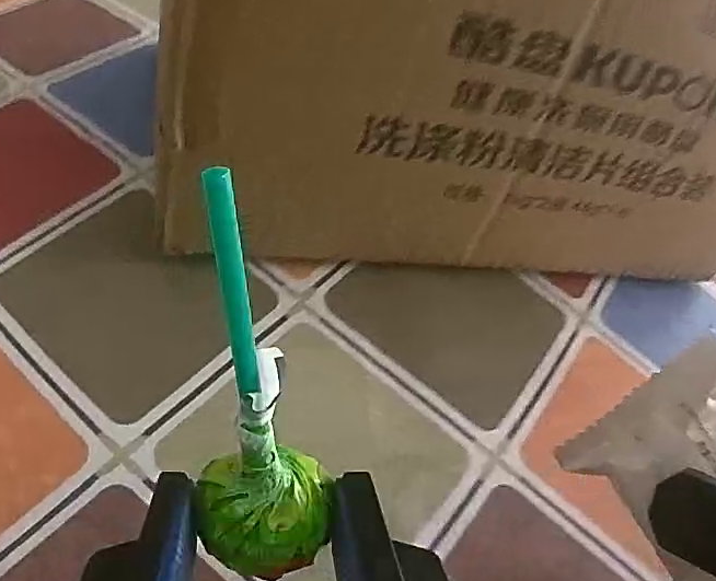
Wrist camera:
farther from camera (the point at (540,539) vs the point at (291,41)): The point at (540,539).
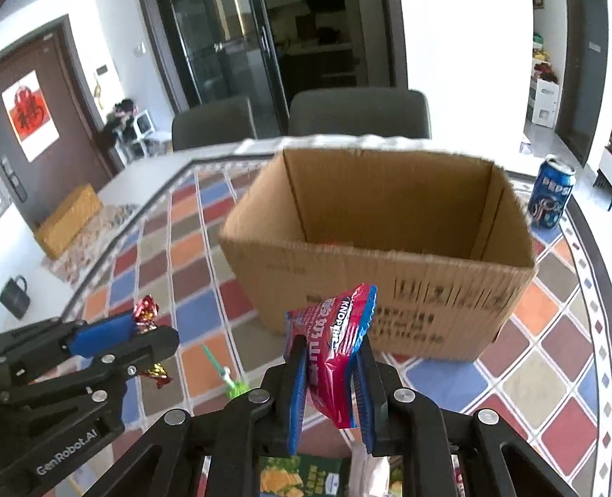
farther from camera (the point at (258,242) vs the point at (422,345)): The point at (422,345).
